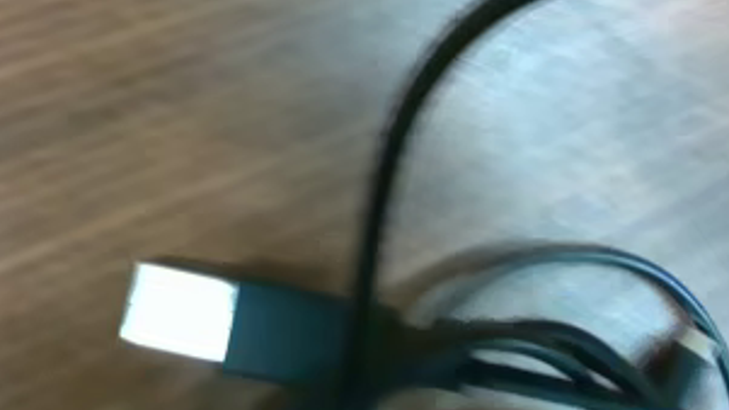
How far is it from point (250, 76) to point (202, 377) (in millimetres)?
46

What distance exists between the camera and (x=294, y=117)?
12.5 centimetres

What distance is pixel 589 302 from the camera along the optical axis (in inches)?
6.37

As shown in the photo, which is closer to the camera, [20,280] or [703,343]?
[20,280]

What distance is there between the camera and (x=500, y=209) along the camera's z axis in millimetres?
147

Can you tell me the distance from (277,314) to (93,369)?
2.8 cm

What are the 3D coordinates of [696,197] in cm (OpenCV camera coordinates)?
(7.5, -0.2, 17.7)

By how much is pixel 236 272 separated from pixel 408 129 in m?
0.04

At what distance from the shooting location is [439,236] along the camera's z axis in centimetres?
14.1

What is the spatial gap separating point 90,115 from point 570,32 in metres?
0.09

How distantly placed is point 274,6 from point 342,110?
0.02 metres

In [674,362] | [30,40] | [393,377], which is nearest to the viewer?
[30,40]

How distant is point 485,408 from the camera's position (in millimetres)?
149

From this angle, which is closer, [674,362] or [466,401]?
[466,401]

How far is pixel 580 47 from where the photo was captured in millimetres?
154

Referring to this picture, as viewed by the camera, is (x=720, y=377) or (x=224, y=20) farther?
(x=720, y=377)

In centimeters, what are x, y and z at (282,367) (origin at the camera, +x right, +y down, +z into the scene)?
(-1.3, 2.6, 12.3)

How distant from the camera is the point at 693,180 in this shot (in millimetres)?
176

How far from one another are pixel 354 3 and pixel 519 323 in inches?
2.55

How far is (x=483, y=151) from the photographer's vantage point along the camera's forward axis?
5.68 inches

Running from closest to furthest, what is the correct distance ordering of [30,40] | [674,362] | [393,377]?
1. [30,40]
2. [393,377]
3. [674,362]

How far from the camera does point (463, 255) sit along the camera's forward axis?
0.472 feet

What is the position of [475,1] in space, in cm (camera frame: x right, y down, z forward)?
(2.0, -3.6, 14.1)
